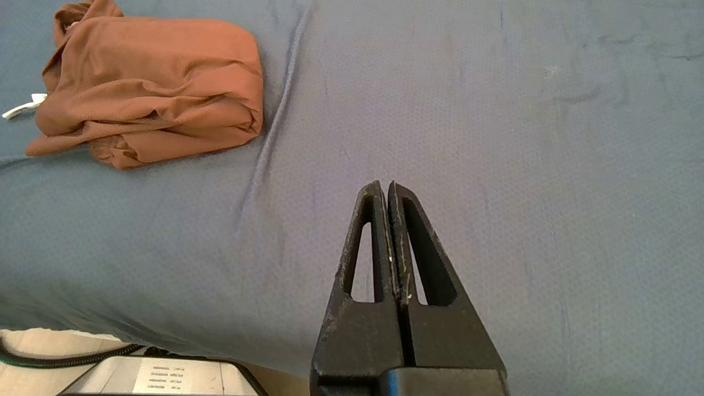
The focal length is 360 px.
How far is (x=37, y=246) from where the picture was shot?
1.258 ft

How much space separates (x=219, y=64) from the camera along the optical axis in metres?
0.43

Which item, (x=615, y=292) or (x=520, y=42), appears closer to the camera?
(x=615, y=292)

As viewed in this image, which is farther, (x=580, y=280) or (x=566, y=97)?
(x=566, y=97)

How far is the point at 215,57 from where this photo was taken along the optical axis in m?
0.43

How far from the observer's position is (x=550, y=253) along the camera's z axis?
0.34 metres

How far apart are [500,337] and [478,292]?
4.1 cm

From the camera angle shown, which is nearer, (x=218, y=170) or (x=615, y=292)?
(x=615, y=292)

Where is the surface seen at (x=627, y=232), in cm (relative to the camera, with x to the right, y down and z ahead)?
(27.0, 3.3, 34.4)

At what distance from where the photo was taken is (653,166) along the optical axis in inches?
14.72

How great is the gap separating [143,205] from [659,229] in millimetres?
539

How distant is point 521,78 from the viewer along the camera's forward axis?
0.44 m

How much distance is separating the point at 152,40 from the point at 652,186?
577 millimetres

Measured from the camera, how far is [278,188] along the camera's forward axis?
391 millimetres

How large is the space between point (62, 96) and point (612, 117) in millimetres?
634

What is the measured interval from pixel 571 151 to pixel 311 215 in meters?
0.29

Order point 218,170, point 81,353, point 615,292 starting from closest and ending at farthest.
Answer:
point 615,292, point 218,170, point 81,353

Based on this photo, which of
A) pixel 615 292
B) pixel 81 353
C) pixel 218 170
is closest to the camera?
pixel 615 292

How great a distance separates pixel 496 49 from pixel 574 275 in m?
0.30

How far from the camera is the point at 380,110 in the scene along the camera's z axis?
0.43 m

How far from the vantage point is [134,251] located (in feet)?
1.22

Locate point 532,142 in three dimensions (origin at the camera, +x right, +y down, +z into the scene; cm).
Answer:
(20.1, -6.5, 39.6)

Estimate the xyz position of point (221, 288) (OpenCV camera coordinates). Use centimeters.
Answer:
(-13.1, 8.8, 34.9)
